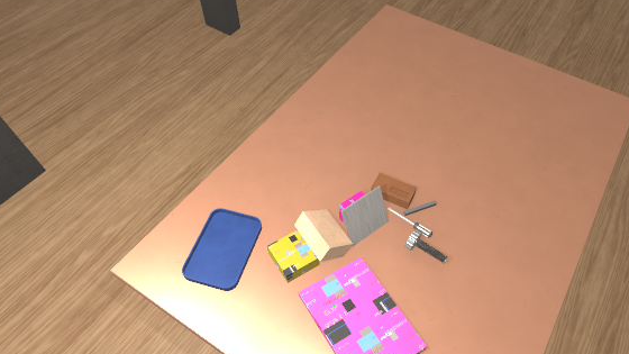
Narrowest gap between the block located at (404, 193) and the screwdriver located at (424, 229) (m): 0.02 m
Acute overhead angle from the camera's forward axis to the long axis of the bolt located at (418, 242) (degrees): 50°
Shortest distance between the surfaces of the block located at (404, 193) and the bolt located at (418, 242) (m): 0.07 m
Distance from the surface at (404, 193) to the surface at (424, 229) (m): 0.10 m
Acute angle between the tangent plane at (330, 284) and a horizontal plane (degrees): 0°
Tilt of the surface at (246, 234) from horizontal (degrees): 1°
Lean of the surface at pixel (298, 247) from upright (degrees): 90°
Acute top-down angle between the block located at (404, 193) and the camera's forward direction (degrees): 61°
